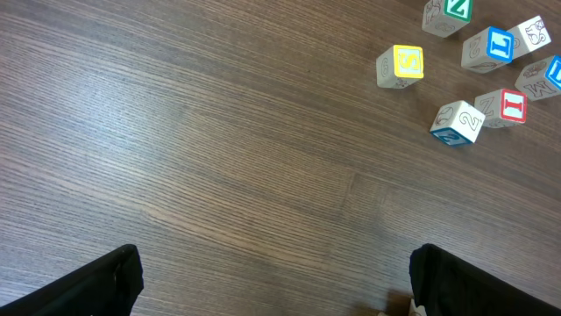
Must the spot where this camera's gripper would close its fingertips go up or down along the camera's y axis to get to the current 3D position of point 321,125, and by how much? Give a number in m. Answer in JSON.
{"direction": "up", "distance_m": 0.065}

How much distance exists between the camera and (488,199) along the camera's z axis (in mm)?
294

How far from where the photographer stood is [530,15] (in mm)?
326

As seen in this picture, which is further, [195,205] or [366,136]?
[366,136]

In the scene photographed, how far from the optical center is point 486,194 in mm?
294

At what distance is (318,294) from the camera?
0.824 feet

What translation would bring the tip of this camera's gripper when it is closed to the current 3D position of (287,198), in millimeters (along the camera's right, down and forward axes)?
(7, 2, 158)

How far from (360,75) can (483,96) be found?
13.3cm

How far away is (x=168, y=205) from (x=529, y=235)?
0.365 metres

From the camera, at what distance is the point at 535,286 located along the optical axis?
0.970ft

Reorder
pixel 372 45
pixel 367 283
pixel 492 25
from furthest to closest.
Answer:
pixel 492 25 > pixel 372 45 > pixel 367 283

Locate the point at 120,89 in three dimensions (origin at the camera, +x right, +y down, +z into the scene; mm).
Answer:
(-134, -57, 236)

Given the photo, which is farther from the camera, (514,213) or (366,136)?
(514,213)

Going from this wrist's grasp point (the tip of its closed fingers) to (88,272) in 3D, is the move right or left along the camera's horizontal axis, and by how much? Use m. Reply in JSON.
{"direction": "left", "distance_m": 0.049}

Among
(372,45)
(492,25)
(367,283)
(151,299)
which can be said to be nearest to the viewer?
(151,299)

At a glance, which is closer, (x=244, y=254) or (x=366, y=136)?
(x=244, y=254)

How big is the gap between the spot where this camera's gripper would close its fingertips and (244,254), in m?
0.157

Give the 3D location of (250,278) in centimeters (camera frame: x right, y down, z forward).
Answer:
(-2.7, 10.2, 24.1)

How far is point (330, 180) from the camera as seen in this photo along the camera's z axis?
0.263 meters

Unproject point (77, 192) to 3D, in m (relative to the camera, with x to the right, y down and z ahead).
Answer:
(-0.161, 0.027, 0.222)

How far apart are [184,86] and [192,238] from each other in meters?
0.129

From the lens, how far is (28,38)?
8.90 inches

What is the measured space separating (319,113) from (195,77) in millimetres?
115

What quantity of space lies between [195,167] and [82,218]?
9.4cm

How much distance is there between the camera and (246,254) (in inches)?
9.55

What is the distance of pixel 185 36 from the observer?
25.0cm

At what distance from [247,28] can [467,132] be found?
0.737 ft
